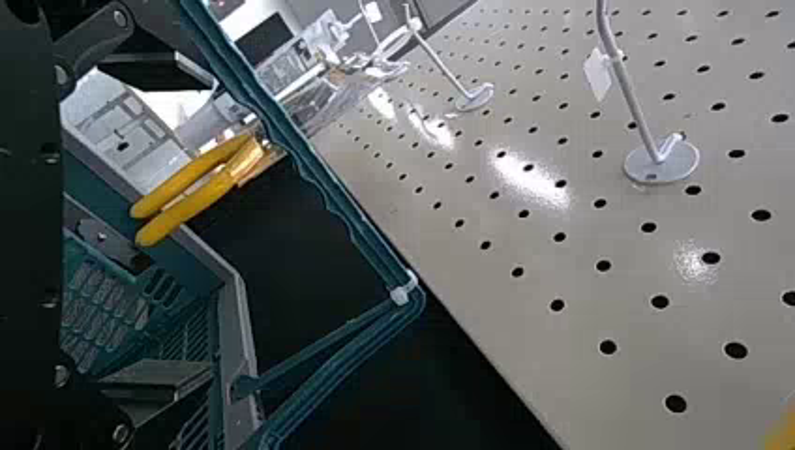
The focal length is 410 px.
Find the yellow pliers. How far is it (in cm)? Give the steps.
Pixel: (240, 154)
Endpoints: (186, 165), (213, 203)
Size in pixels = √((213 − 186)² + (203 − 165)²) = 47 px
Real size ≈ 2.8 cm
Depth = focal length × real size / size in pixels = 410 × 2.8 / 47 = 24.4 cm
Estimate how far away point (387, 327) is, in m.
0.233
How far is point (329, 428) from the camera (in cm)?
21.6
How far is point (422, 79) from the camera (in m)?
0.444
